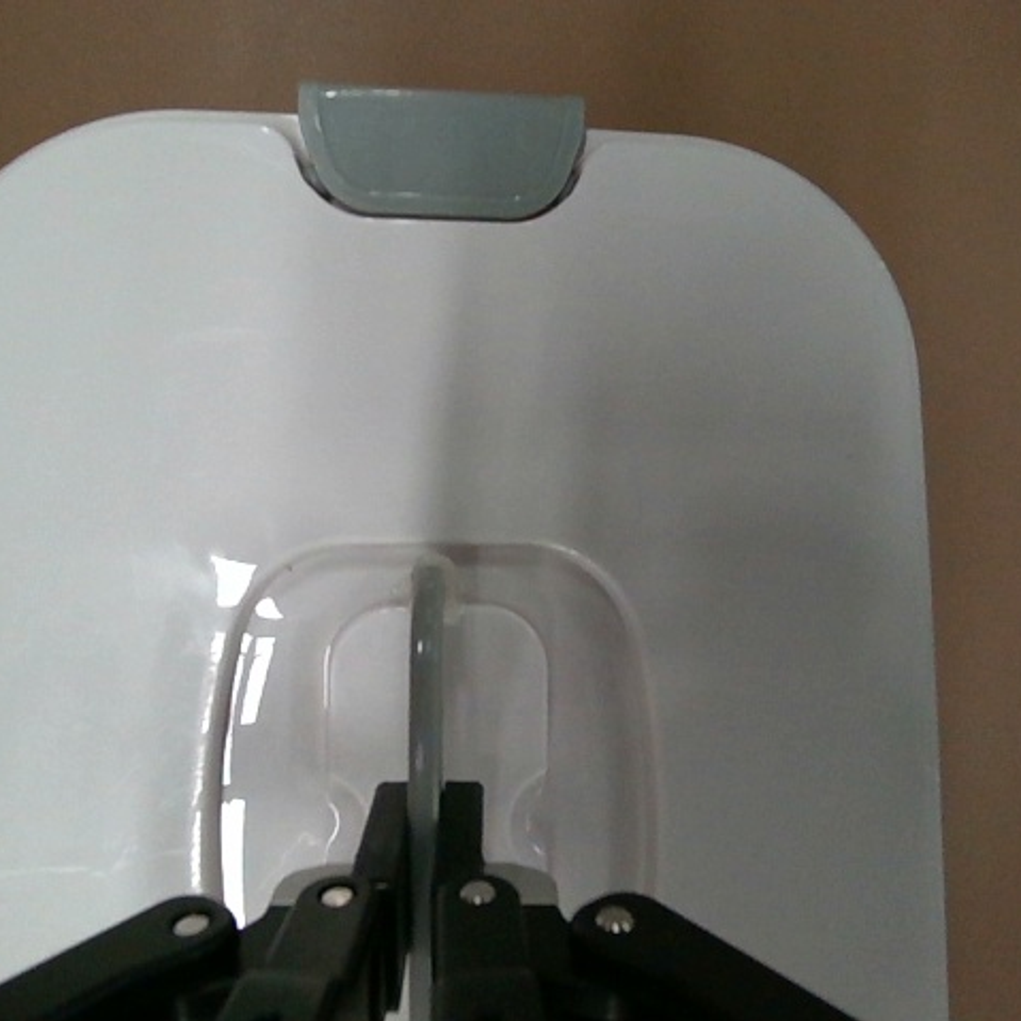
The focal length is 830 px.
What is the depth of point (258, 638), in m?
0.200
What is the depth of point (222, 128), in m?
0.208
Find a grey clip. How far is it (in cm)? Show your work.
Location: (393, 150)
Opposite edges: (307, 147), (573, 161)
Apparent size = sqrt((573 - 307)**2 + (161 - 147)**2) = 266 px
Real size ~ 6.3 cm
Depth = focal length * real size / apparent size = 830 * 6.3 / 266 = 19.7 cm
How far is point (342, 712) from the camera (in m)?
0.198
